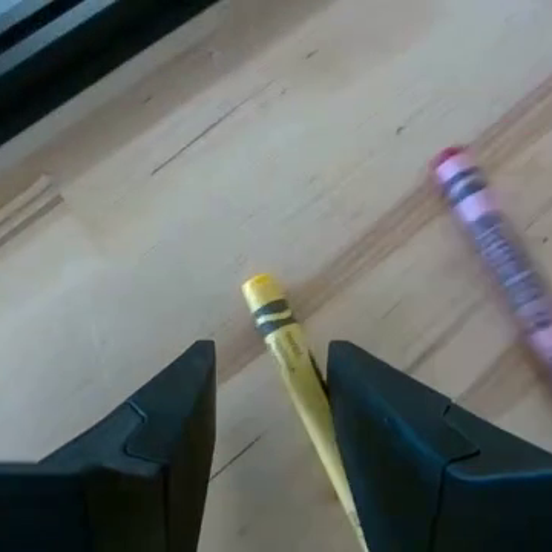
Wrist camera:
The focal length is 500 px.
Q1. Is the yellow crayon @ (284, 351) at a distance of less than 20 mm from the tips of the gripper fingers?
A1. Yes.

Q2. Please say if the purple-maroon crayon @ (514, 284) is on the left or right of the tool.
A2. right

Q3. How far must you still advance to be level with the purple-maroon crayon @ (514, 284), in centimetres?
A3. 1.2

